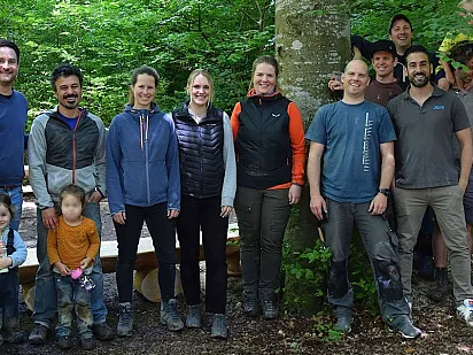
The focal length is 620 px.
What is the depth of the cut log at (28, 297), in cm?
534.0
